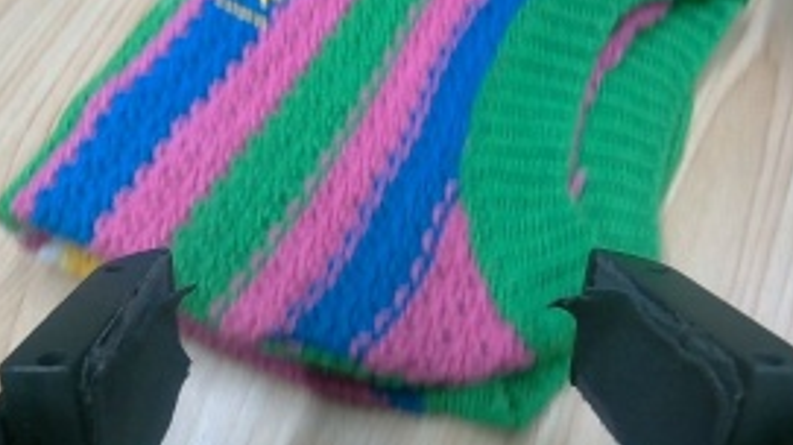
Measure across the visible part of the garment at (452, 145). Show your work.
Physical size ≈ 12.4 cm
Edges: (138, 32), (656, 219)
Size in pixels = sqrt((656 - 138)^2 + (219 - 32)^2) = 551 px
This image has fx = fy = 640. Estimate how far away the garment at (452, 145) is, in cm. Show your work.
Depth = focal length * physical size / size in pixels = 640 * 12.4 / 551 = 14.4 cm
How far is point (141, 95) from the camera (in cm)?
13.9
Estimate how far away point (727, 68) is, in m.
0.156
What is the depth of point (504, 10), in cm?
15.1
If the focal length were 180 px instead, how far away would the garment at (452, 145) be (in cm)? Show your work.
Depth = focal length * physical size / size in pixels = 180 * 12.4 / 551 = 4.1 cm
